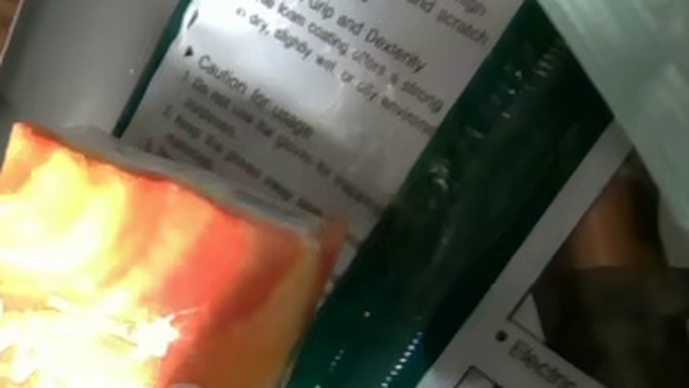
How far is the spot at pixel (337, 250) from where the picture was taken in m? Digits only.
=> 0.115
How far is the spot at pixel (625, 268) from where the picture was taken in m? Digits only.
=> 0.110
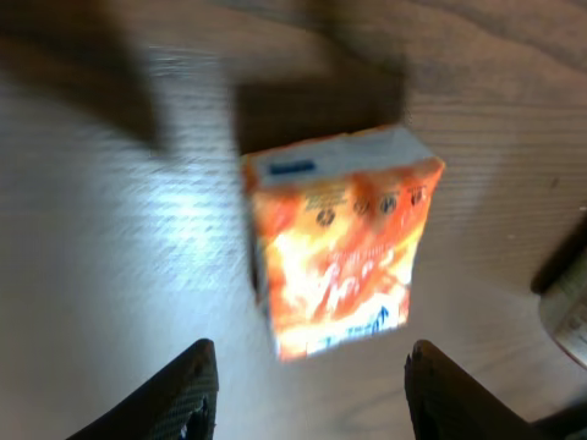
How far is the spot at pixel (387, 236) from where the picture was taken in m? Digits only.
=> 0.108
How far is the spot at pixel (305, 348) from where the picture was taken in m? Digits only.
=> 0.131
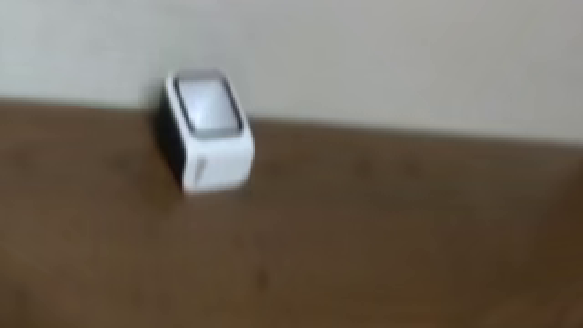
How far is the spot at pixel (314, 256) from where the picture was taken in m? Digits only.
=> 0.669
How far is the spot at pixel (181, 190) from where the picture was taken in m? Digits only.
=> 0.666
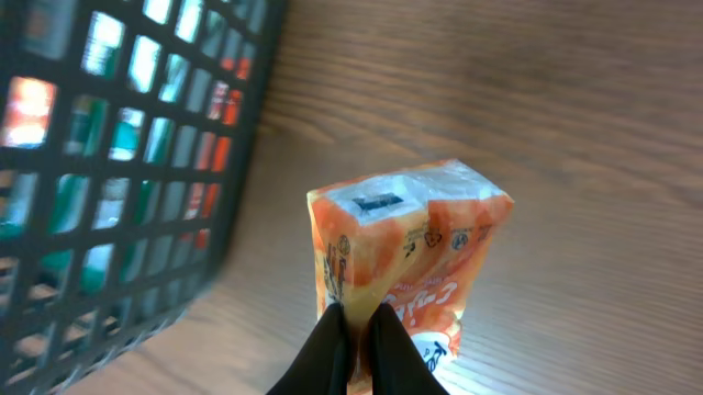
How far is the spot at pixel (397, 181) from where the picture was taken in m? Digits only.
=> 0.101
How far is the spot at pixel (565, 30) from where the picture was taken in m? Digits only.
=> 0.255
